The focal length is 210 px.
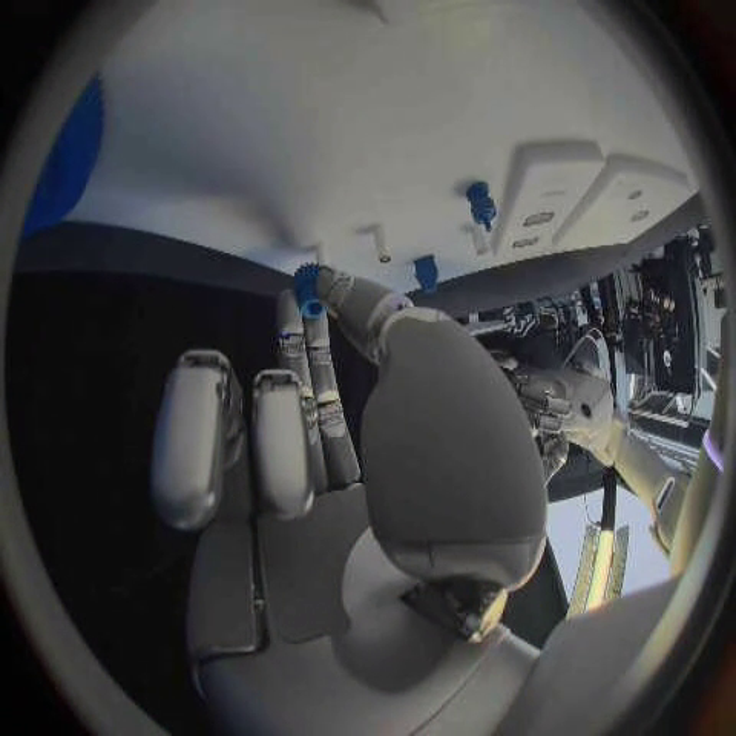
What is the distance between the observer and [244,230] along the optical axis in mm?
92

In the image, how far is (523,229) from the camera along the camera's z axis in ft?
0.374

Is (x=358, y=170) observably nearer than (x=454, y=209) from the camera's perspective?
Yes

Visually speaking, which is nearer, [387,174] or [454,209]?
[387,174]

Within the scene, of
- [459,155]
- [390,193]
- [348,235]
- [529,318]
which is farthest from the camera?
[529,318]

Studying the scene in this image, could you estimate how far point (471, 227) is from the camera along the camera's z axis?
127 millimetres

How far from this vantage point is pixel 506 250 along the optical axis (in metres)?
0.152

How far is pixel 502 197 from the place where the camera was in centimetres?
9.2

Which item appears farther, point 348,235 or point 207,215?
point 348,235

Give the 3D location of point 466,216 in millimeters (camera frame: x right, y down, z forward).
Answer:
(70, -81, 115)

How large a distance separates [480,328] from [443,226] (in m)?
1.449

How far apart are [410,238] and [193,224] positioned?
0.135 m

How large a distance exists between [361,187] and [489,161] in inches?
2.56

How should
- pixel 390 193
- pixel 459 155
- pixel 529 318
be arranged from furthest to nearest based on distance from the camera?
pixel 529 318, pixel 390 193, pixel 459 155

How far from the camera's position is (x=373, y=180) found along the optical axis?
8.2 cm

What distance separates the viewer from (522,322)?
1154 mm

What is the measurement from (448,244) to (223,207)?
15.7cm

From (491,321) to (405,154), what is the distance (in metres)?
1.562

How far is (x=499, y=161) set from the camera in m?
0.068

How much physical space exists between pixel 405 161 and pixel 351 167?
2.4cm

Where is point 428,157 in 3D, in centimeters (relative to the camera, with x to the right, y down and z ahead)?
(2.9, -7.4, 7.0)

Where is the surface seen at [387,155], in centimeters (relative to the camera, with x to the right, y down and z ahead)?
(1.0, -7.1, 6.9)

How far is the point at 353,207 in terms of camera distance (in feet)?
0.322
